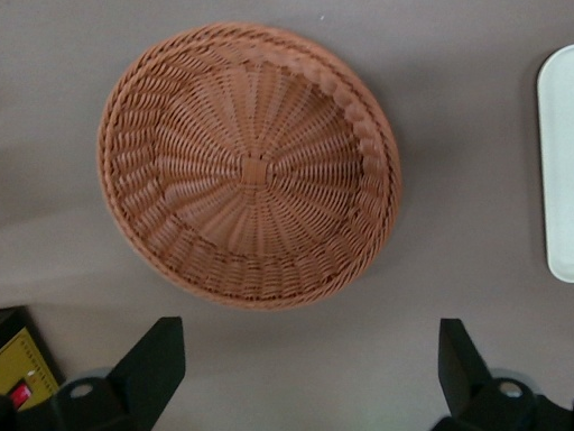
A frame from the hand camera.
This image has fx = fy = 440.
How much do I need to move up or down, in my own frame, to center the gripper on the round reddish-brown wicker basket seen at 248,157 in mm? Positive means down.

-33

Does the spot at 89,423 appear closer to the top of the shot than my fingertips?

no

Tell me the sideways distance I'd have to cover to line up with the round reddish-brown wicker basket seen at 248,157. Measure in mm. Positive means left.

88

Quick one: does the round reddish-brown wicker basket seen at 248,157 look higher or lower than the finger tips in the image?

higher

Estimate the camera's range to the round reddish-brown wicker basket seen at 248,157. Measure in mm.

448

